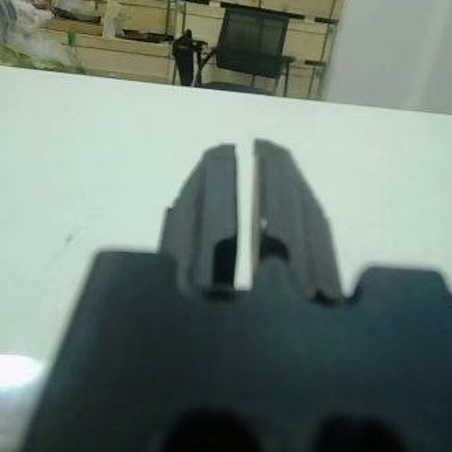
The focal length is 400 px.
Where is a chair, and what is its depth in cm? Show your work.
Position in the image: (245, 47)
Edges: (173, 44), (281, 52)
Size in the image = √((281 - 173)² + (52 - 44)²) = 108 px
True size ≈ 62.0 cm
Distance = focal length · true size / size in the image = 400 · 62.0 / 108 = 229.6 cm
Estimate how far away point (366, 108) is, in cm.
69.4
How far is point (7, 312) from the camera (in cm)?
17.1
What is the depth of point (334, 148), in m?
0.450
